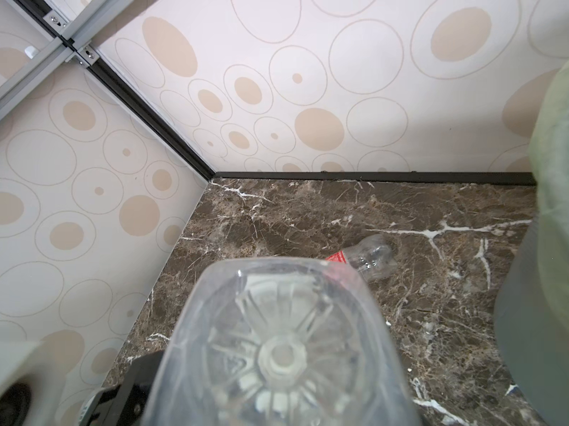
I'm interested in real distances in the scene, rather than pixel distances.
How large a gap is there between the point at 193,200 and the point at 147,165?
6.76 inches

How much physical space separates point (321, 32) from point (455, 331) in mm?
421

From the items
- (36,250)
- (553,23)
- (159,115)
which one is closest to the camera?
(553,23)

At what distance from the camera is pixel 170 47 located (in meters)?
0.436

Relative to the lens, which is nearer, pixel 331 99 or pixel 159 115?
pixel 331 99

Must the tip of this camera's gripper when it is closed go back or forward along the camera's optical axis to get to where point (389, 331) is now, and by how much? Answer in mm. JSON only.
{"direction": "forward", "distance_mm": 256}

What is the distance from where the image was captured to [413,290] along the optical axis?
14.27 inches

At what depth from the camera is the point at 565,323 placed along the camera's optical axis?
0.398 feet

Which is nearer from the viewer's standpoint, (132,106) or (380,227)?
(380,227)

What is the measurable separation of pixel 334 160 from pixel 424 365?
0.382 meters

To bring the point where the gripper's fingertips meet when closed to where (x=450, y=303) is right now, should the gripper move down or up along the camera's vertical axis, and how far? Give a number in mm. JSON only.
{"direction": "down", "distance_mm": 68}

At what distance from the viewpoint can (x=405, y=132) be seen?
421mm

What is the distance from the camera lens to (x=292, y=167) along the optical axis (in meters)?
0.620

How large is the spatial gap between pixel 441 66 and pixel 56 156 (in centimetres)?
71.4

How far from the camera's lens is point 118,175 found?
23.41 inches

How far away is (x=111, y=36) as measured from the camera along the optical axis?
0.460m

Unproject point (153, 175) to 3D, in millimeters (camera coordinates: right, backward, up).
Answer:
(-370, -668, 98)

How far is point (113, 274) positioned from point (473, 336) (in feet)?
2.423

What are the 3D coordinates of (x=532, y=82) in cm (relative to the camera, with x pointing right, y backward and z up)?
(30.6, -29.5, 15.2)

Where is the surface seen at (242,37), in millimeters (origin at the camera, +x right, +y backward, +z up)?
(-67, -377, 263)

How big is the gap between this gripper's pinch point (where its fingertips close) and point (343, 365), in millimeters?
28

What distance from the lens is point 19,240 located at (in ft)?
1.511

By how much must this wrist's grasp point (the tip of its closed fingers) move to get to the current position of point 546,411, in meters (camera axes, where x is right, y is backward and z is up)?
(0.256, -0.140, -0.132)

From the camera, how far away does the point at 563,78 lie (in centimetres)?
13.0

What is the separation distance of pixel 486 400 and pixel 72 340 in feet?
2.523

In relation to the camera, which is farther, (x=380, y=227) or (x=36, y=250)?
(x=36, y=250)

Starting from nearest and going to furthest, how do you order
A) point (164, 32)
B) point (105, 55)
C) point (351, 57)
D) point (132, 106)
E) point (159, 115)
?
point (351, 57) < point (164, 32) < point (105, 55) < point (132, 106) < point (159, 115)
